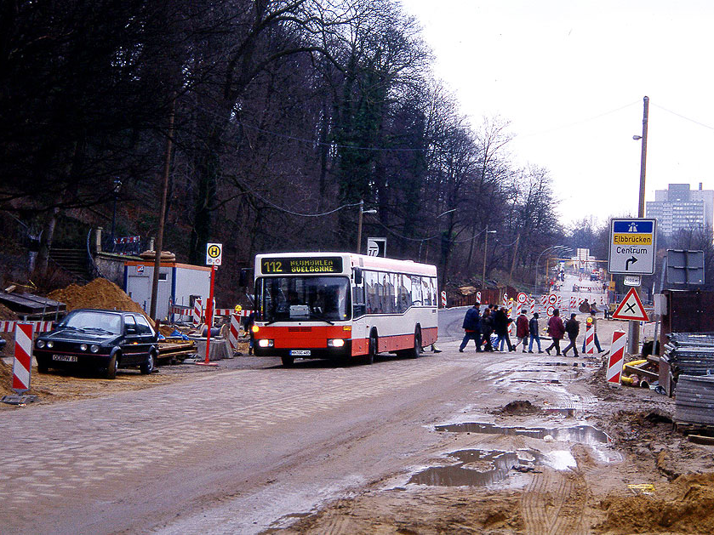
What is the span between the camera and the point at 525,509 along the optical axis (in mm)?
6457

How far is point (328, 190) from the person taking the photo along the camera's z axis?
57192 mm

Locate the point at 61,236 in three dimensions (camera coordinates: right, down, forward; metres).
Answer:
(-16.83, -1.80, 44.62)

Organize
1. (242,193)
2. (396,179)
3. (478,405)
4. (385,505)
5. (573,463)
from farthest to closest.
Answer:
(396,179) → (242,193) → (478,405) → (573,463) → (385,505)

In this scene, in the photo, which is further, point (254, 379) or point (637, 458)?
point (254, 379)

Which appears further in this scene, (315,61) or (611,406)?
(315,61)

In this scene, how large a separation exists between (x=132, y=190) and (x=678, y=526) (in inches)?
1820

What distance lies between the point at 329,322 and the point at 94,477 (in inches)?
550

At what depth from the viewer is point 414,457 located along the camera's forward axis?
887cm

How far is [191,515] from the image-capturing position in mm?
6191

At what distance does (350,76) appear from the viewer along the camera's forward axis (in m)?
36.9

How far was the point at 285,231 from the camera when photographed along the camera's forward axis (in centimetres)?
4732

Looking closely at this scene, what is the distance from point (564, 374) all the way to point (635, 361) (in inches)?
114

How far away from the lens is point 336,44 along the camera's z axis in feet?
117

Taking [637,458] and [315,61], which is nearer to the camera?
[637,458]

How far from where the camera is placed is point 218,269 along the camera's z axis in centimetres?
4756

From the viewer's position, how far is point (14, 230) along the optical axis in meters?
41.1

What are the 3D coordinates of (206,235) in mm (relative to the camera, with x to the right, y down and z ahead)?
(-7467, -1604, 38704)

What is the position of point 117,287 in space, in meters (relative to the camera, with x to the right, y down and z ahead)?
(-9.37, 0.76, 30.53)

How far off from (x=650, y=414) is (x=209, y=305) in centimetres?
1402

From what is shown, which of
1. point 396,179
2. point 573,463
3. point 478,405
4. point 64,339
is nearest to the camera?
point 573,463

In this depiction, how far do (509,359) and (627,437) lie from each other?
17963mm

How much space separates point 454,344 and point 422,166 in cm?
2768
